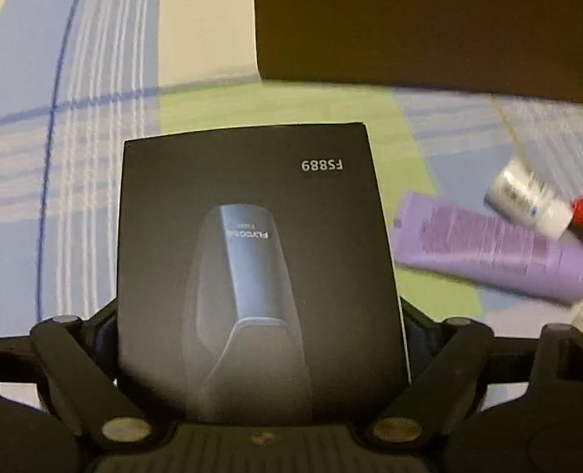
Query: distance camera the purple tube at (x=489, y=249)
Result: 21.4 cm
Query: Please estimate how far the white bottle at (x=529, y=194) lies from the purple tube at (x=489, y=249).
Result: 4.1 cm
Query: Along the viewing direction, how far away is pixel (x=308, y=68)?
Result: 26.8 cm
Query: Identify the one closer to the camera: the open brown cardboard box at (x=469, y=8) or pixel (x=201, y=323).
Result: Pixel (x=201, y=323)
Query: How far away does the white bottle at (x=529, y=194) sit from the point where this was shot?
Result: 22.1 cm
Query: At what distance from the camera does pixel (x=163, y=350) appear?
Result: 11.0 cm
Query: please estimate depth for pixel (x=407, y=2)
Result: 21.5 cm
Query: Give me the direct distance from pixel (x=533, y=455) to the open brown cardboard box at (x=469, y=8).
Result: 23.0 cm
